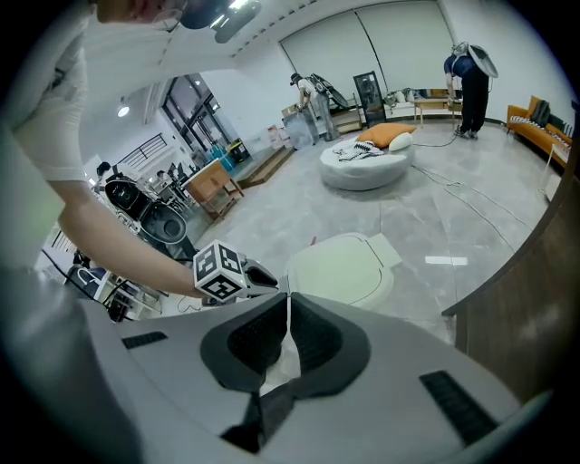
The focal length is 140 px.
[request] The point at (272, 143) is it farther from camera than the point at (252, 235)?
[a] No [b] Yes
[reply] [b] Yes
[request] Would you say the point at (240, 217) or the point at (392, 130) is farther from the camera?
[a] the point at (392, 130) [b] the point at (240, 217)
[reply] [b] the point at (240, 217)
[request] Please report the distance between the lens and the point at (300, 183).
[a] 609 centimetres [b] 256 centimetres [c] 395 centimetres [d] 166 centimetres
[reply] [d] 166 centimetres
[request] Does the point at (198, 241) lie beyond 80 centimetres of the camera?
[a] No [b] Yes
[reply] [b] Yes
[request] what depth is the point at (175, 265) at
[a] 22 centimetres [b] 72 centimetres [c] 40 centimetres
[reply] [a] 22 centimetres
[request] Distance, the point at (392, 130) to the point at (175, 265)?
[a] 158 centimetres [b] 327 centimetres
[reply] [a] 158 centimetres
[request] What distance is there between the point at (252, 235) and the point at (240, 217)?
[a] 99 centimetres [b] 55 centimetres
[reply] [b] 55 centimetres
[request] dist the point at (272, 143) to the point at (300, 183)?
[a] 121 centimetres [b] 234 centimetres
[reply] [b] 234 centimetres
